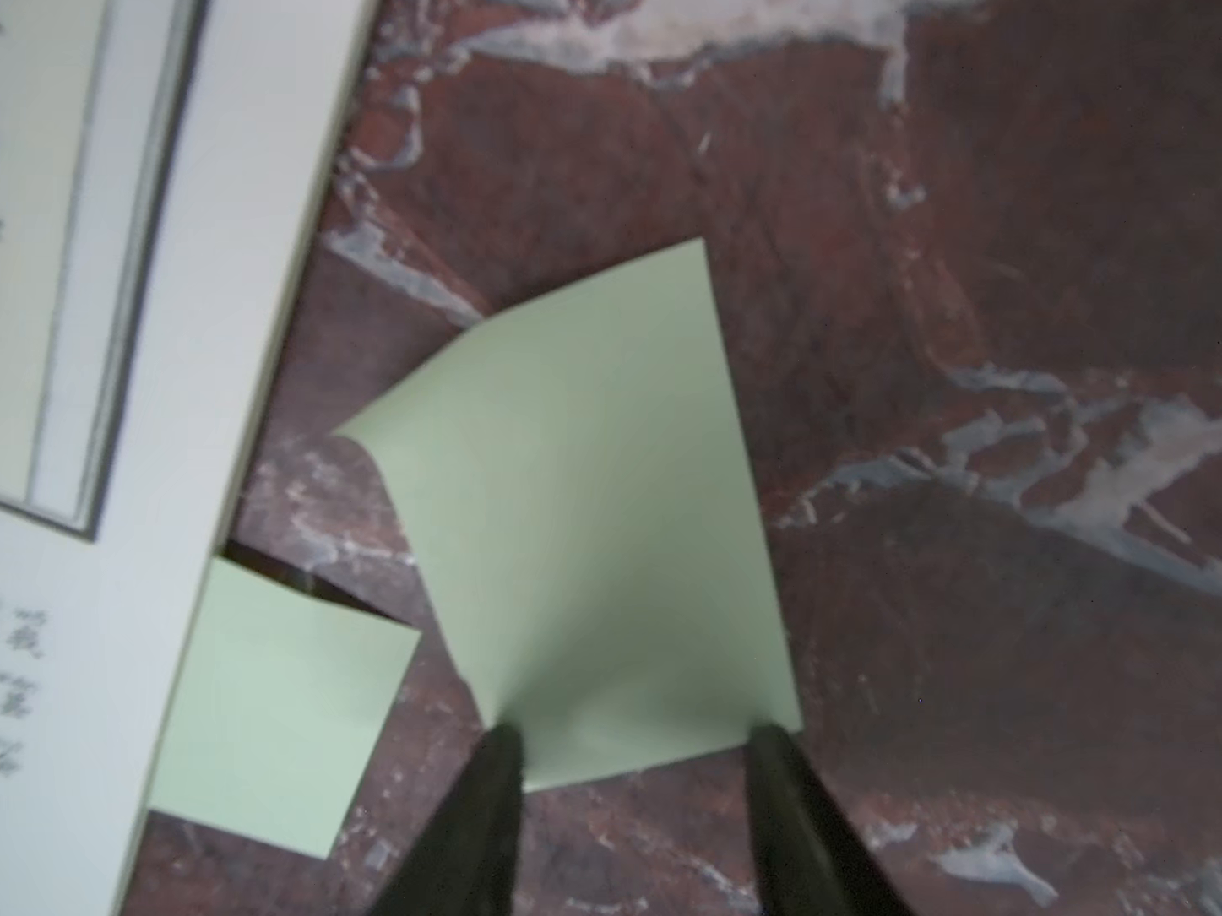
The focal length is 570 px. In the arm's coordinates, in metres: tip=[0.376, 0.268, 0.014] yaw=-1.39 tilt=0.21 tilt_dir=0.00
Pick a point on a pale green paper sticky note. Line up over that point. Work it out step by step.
Pale green paper sticky note: at (555, 447)
Going straight down, the gripper lands at: (637, 752)
Offset right in the image ≈ -0.012 m
Offset up in the image ≈ 0.051 m
Image right, in the arm's axes = (cos(yaw), sin(yaw)) = (cos(-1.39), sin(-1.39)) = (0.180, -0.984)
Image up, in the arm's axes = (-sin(yaw), cos(yaw)) = (0.984, 0.180)
Move = offset right × image right + offset up × image up = -0.012 × (0.180, -0.984) + 0.051 × (0.984, 0.180) = (0.048, 0.021) m
Goal = tip + move = (0.376, 0.268) + (0.048, 0.021) = (0.424, 0.289) m
Length of the move = √(0.048² + 0.021²) = 0.052 m
Lined up to begin with (within 0.02 m)? 0.052 ≥ 0.02, so no
